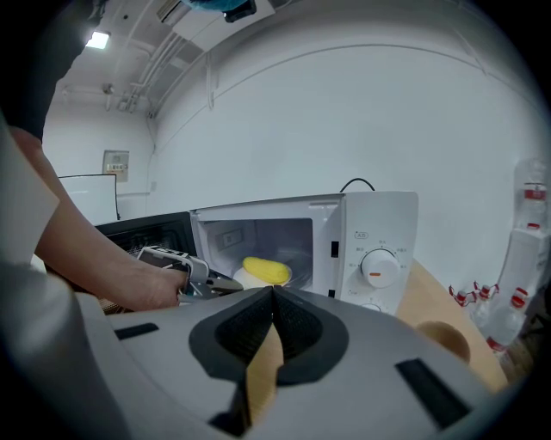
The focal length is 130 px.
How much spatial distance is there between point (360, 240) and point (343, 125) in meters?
0.692

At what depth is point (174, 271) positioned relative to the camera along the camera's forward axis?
0.144 metres

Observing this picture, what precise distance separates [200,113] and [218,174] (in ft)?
2.519

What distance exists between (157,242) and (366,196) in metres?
0.342

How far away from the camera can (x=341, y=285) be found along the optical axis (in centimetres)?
12.8

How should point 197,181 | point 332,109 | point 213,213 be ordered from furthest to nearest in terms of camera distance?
point 197,181 > point 332,109 > point 213,213

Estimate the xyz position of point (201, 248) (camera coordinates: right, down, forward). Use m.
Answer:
(-0.178, 0.068, 0.279)

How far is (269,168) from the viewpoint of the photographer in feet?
2.367

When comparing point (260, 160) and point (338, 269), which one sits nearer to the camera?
point (338, 269)

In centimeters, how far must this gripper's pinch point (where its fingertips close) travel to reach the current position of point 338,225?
9.9

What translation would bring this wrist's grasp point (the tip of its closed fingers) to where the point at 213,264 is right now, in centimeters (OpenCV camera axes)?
(-15.4, 6.1, 20.1)

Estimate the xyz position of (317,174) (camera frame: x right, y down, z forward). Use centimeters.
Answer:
(20.6, -23.3, 61.5)

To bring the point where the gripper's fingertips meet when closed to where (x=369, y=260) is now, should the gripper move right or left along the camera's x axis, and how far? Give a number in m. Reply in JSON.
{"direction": "right", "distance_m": 0.094}

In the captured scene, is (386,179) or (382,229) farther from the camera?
(386,179)

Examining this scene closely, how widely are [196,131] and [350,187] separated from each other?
1373 mm

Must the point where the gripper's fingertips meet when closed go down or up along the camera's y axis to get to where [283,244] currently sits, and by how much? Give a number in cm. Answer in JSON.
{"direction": "down", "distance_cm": 3.5}

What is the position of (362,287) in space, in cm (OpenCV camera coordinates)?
(9.1, 7.1, 11.3)

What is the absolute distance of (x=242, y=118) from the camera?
75.3 cm

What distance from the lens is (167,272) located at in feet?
0.444

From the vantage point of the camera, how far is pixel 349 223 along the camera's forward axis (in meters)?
0.113

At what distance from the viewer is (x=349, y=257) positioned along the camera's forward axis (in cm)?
11.7

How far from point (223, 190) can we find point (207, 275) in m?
0.833

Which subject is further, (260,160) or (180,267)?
(260,160)

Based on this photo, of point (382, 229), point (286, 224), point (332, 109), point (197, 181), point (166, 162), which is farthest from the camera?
point (166, 162)

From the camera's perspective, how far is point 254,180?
77.3 centimetres

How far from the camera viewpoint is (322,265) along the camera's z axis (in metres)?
0.161

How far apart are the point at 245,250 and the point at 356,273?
1.261ft
